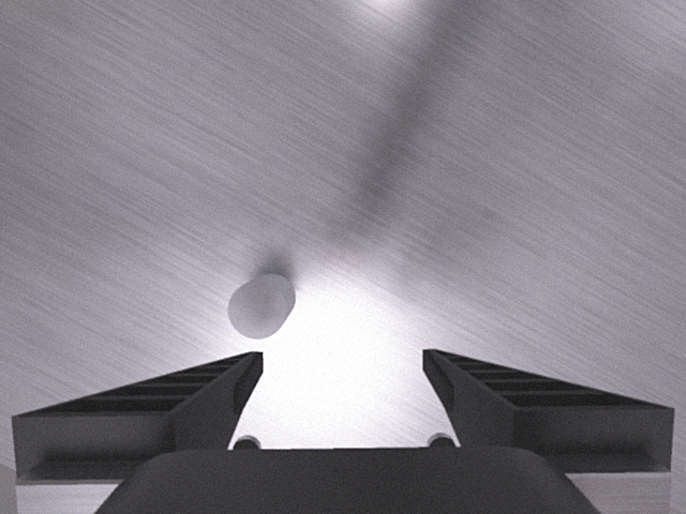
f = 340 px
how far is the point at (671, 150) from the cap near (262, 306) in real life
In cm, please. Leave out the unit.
22.1

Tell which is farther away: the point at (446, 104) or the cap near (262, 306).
point at (446, 104)

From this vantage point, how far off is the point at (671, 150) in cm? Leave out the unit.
17.6

